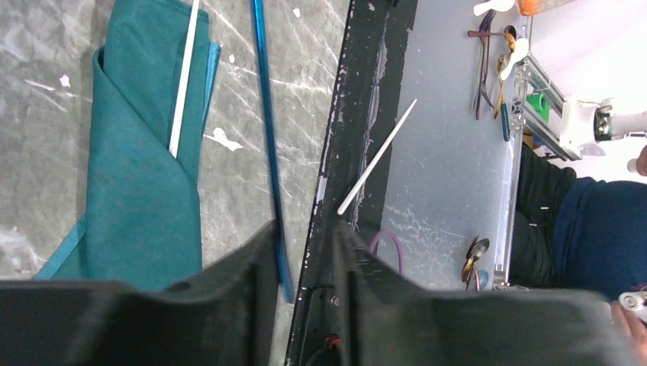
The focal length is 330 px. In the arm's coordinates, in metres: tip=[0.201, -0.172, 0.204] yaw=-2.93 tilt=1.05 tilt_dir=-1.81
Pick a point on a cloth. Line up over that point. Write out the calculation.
Cloth: at (131, 243)
Going straight down, the gripper lands at: (196, 204)
Error right in the image ≈ -0.050 m
Error up in the image ≈ -0.029 m
Image right, in the arm's axes = (cos(yaw), sin(yaw)) = (cos(-2.93), sin(-2.93)) = (-0.978, -0.210)
Image up, in the arm's axes = (-sin(yaw), cos(yaw)) = (0.210, -0.978)
Move = error right × image right + error up × image up = -0.050 × (-0.978, -0.210) + (-0.029) × (0.210, -0.978) = (0.043, 0.039) m
Target = tip + move = (0.201, -0.172) + (0.043, 0.039) = (0.244, -0.133) m
Length of the move = √(0.043² + 0.039²) = 0.058 m
Already lined up (within 0.02 m)? 0.058 ≥ 0.02, so no
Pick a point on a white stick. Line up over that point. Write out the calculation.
White stick: at (403, 118)
Going straight down, the gripper lands at: (196, 204)
Error right in the image ≈ 0.305 m
Error up in the image ≈ 0.121 m
Image right, in the arm's axes = (cos(yaw), sin(yaw)) = (cos(-2.93), sin(-2.93)) = (-0.978, -0.210)
Image up, in the arm's axes = (-sin(yaw), cos(yaw)) = (0.210, -0.978)
Move = error right × image right + error up × image up = 0.305 × (-0.978, -0.210) + 0.121 × (0.210, -0.978) = (-0.273, -0.182) m
Target = tip + move = (0.201, -0.172) + (-0.273, -0.182) = (-0.072, -0.354) m
Length of the move = √((-0.273)² + (-0.182)²) = 0.328 m
Already lined up (within 0.02 m)? 0.328 ≥ 0.02, so no
